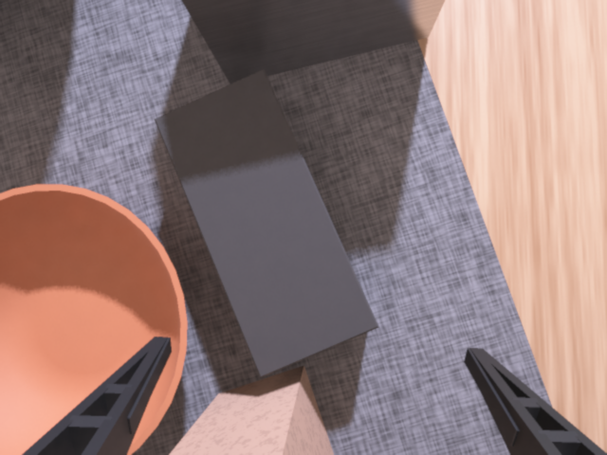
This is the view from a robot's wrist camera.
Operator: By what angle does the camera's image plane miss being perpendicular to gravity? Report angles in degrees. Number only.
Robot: 6
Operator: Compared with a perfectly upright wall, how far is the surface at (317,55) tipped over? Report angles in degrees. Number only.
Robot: 0
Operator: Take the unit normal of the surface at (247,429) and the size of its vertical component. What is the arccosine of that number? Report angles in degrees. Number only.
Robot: 90
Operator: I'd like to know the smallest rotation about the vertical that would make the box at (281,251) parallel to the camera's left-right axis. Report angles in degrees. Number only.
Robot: 66
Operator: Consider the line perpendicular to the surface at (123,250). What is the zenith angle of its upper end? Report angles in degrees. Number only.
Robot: 34
